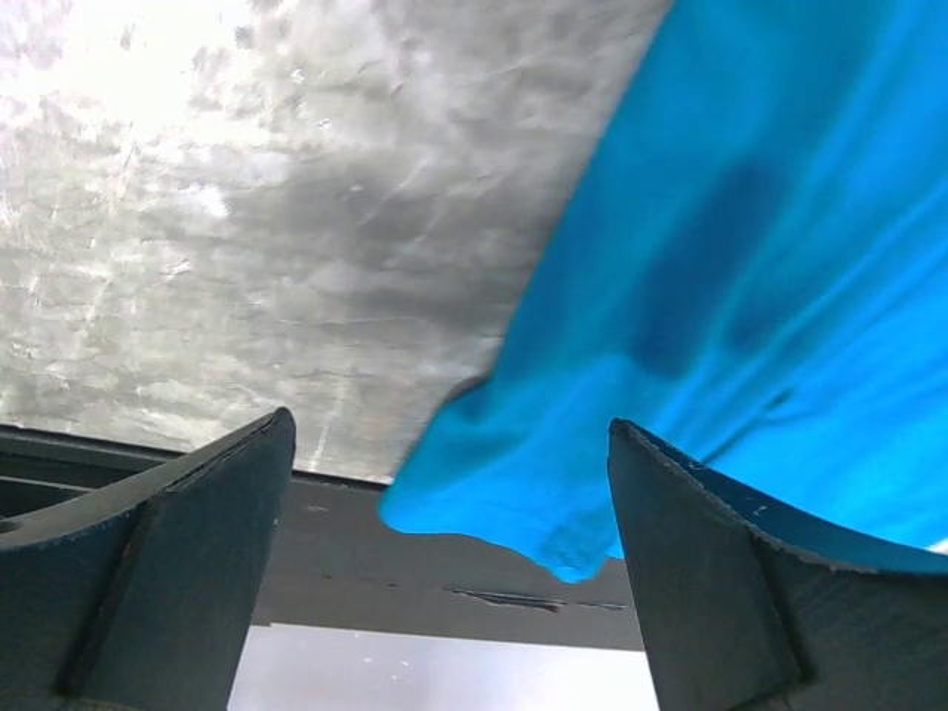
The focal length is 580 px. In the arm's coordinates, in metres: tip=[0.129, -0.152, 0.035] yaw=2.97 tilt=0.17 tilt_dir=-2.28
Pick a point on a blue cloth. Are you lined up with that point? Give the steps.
Blue cloth: at (738, 289)
Where the gripper would land: (443, 345)
Error right in the image: about 0.080 m
Error up in the image: about 0.023 m
Image right, in the arm's axes = (cos(yaw), sin(yaw)) = (cos(2.97), sin(2.97)) = (-0.985, 0.171)
Image up, in the arm's axes = (-sin(yaw), cos(yaw)) = (-0.171, -0.985)
Move = error right * image right + error up * image up = 0.080 * (-0.985, 0.171) + 0.023 * (-0.171, -0.985) = (-0.083, -0.009) m
Goal = tip + move = (0.129, -0.152) + (-0.083, -0.009) = (0.046, -0.161) m
Length of the move = sqrt((-0.083)^2 + (-0.009)^2) = 0.083 m
Lined up (within 0.02 m)? 0.083 >= 0.02, so no
